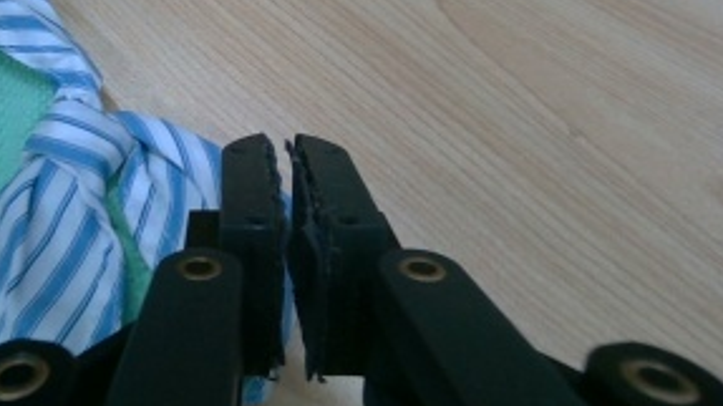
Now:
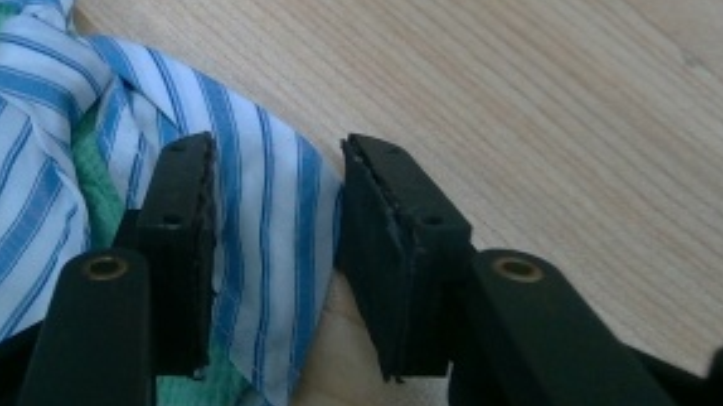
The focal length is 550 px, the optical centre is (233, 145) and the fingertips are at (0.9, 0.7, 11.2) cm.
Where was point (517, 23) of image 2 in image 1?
[444, 104]
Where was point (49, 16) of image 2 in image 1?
[90, 100]
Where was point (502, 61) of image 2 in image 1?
[433, 133]
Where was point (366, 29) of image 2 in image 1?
[328, 108]
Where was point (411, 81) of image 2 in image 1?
[363, 148]
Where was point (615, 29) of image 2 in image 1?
[518, 107]
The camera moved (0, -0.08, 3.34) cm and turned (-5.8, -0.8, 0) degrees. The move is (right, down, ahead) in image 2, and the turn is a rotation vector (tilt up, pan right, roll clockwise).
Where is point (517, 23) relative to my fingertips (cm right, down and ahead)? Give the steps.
Match in image 1: (444, 104)
Lens distortion: small
Without the rotation = (444, 104) rotated by (5.8, 0.8, 0) degrees = (456, 47)
Shift in x = 456 - 517 = -61 px
Pixels from centre = 456 - 233 = 223 px
Depth = (focal length × move right - pixels from centre × move ahead) / shift = (550 × 0 - 223 × 3.34) / (-61) = (0 - 744.82) / (-61) = -744.82 / (-61) = 12.2 cm
Right of the camera = (x - centre x) × depth / focal length = (517 - 233) × 12.2 / 550 = 6.3 cm
Down from the camera = (y - centre y) × depth / focal length = (23 - 145) × 12.2 / 550 = -2.7 cm
Offset = (right, down, depth) - fingertips = (6.3, -2.7, 12.2) - (0.9, 0.7, 11.2) = (5.4, -3.4, 1.0) cm
Between the fingers? no
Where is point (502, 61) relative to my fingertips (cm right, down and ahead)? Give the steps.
Match in image 1: (433, 133)
Lens distortion: small
Without the rotation = (433, 133) rotated by (5.8, 0.8, 0) degrees = (443, 77)
Shift in x = 443 - 502 = -59 px
Pixels from centre = 443 - 233 = 210 px
Depth = (focal length × move right - pixels from centre × move ahead) / shift = (550 × 0 - 210 × 3.34) / (-59) = (0 - 701.4) / (-59) = -701.4 / (-59) = 11.9 cm
Right of the camera = (x - centre x) × depth / focal length = (502 - 233) × 11.9 / 550 = 5.8 cm
Down from the camera = (y - centre y) × depth / focal length = (61 - 145) × 11.9 / 550 = -1.8 cm
Offset = (right, down, depth) - fingertips = (5.8, -1.8, 11.9) - (0.9, 0.7, 11.2) = (4.9, -2.5, 0.7) cm
Between the fingers? no
